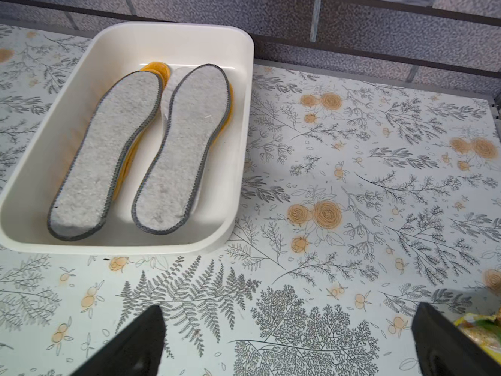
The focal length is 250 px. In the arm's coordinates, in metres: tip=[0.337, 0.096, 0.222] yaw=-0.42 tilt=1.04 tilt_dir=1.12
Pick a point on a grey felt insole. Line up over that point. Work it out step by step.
Grey felt insole: at (126, 109)
Where the gripper would land: (277, 339)
Gap right in the image ≈ -0.228 m
Gap up in the image ≈ 0.264 m
Image right, in the arm's axes = (cos(yaw), sin(yaw)) = (cos(-0.42), sin(-0.42)) = (0.913, -0.408)
Image up, in the arm's axes = (-sin(yaw), cos(yaw)) = (0.408, 0.913)
Move = gap right * image right + gap up * image up = -0.228 * (0.913, -0.408) + 0.264 * (0.408, 0.913) = (-0.100, 0.334) m
New position = tip + move = (0.337, 0.096) + (-0.100, 0.334) = (0.237, 0.430) m
Distance to move = sqrt((-0.100)^2 + 0.334^2) = 0.349 m
Lined up before the move (within 0.02 m)? 0.349 >= 0.02, so no
